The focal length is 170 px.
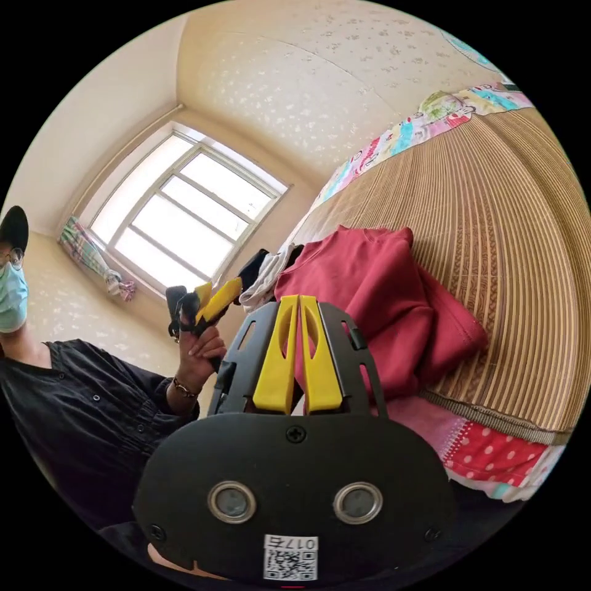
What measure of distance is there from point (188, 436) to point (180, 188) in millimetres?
2696

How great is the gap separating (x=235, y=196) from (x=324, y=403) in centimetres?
252.2

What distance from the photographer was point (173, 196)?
1672 mm

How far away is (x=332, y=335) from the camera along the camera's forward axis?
87 mm

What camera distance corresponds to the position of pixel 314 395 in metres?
0.062

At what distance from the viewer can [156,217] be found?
161.1 cm

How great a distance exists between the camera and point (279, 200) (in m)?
1.944

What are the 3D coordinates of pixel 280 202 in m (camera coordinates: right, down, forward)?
(-0.167, -1.245, 1.953)

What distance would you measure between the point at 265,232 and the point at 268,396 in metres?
2.114

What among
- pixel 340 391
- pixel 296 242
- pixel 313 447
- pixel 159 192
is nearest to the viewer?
pixel 313 447

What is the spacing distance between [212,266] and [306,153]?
1.767 m

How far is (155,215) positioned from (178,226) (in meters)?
0.397

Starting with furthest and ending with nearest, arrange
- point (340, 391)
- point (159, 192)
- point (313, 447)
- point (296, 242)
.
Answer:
point (159, 192), point (296, 242), point (340, 391), point (313, 447)

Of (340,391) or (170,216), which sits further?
(170,216)

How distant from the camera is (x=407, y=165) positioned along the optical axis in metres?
0.417

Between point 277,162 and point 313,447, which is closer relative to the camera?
point 313,447

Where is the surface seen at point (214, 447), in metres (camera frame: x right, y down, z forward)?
(-0.024, 0.044, 0.038)

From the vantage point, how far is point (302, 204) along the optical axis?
202.2 cm

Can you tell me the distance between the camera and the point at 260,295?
0.714 metres

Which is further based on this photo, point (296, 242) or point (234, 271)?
point (234, 271)

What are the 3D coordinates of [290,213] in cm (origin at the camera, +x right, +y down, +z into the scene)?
(-3.6, -111.6, 200.2)

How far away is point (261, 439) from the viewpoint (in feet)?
0.138
